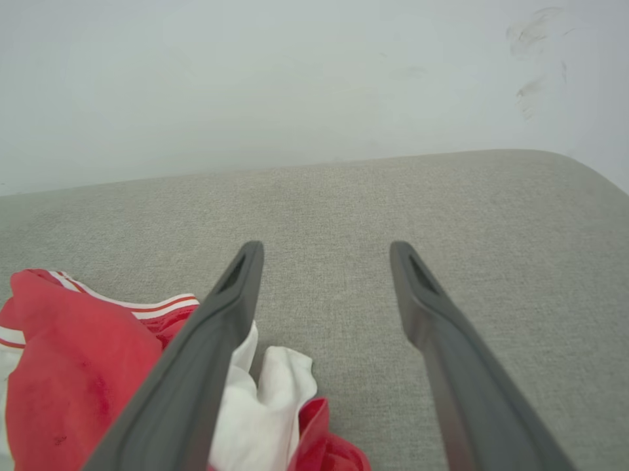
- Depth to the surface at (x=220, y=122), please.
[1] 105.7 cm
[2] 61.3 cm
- [2]
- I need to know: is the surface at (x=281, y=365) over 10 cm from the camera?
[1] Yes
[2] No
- [1]
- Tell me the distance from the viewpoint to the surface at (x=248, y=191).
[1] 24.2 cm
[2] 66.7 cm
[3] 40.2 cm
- [3]
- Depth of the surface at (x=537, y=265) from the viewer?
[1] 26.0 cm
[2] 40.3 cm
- [1]
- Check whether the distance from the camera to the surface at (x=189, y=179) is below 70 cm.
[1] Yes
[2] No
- [1]
